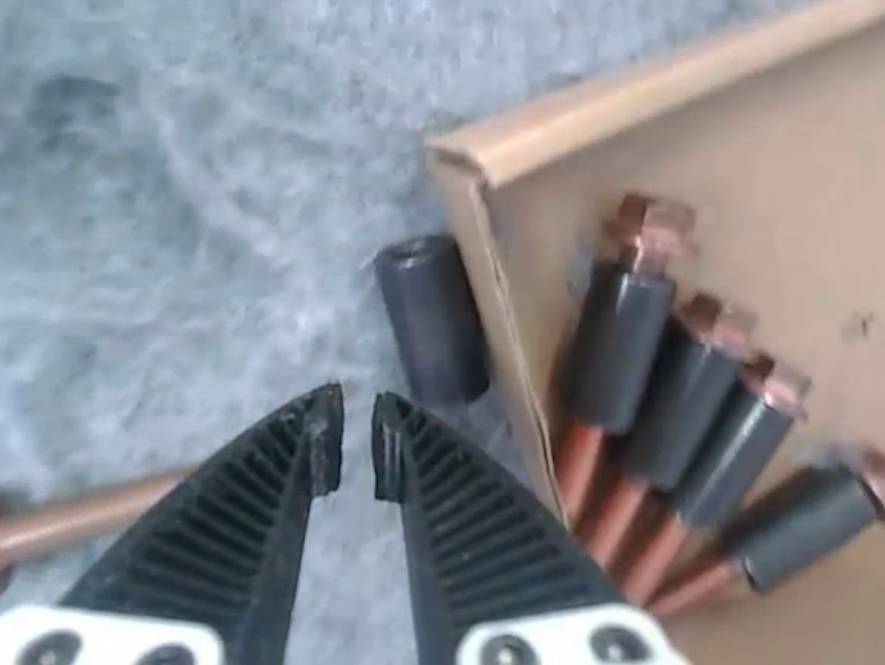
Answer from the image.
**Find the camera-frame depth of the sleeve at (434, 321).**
Maybe 13.7 centimetres.

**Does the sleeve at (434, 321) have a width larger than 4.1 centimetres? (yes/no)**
No.

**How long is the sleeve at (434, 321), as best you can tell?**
3.5 centimetres, roughly.

